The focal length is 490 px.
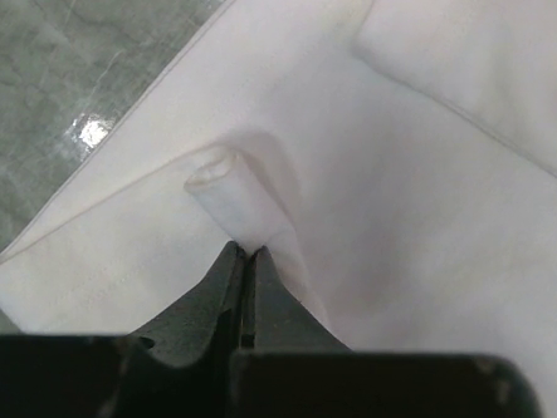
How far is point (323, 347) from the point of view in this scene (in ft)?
0.252

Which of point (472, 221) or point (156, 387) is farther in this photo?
point (472, 221)

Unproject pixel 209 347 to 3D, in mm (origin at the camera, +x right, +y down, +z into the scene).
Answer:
(-10, 21, 75)

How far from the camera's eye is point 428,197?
0.155 m

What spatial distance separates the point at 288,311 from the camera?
93mm

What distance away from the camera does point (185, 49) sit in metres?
0.147

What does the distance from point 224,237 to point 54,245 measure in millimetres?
58

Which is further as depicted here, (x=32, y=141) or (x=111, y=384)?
(x=32, y=141)

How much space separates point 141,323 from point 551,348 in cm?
13.9

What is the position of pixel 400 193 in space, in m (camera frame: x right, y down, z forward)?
(0.038, -0.005, 0.155)

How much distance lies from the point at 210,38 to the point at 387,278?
3.72 inches

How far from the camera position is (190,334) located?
0.081 meters

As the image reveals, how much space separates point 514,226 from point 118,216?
12.8 cm

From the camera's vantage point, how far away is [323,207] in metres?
0.158

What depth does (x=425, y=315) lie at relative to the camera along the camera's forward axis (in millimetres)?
166

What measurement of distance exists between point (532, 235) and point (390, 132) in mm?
57

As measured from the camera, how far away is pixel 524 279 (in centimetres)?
16.1

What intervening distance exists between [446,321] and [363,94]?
3.17 inches

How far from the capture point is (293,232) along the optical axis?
0.160 meters

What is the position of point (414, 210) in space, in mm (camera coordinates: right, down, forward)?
(43, 0, 157)
